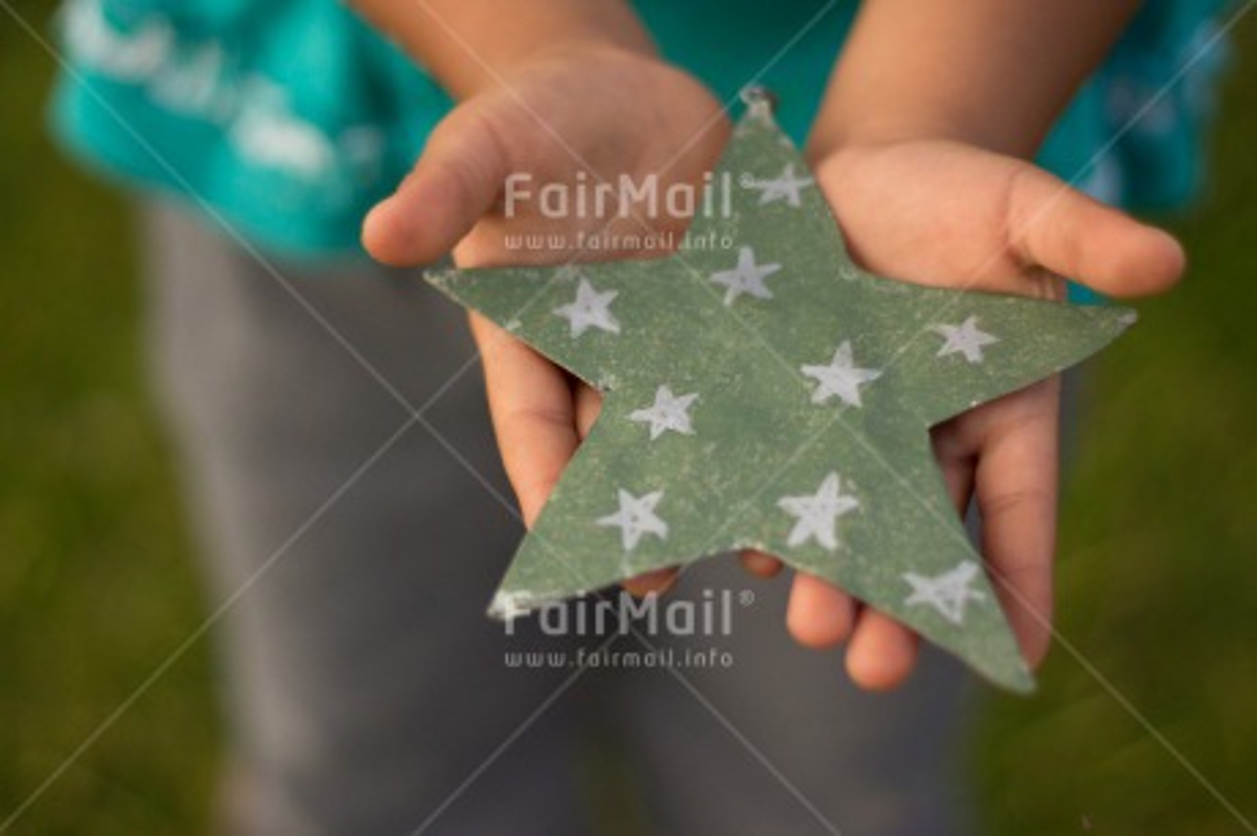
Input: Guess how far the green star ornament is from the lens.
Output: roughly 50.1 cm
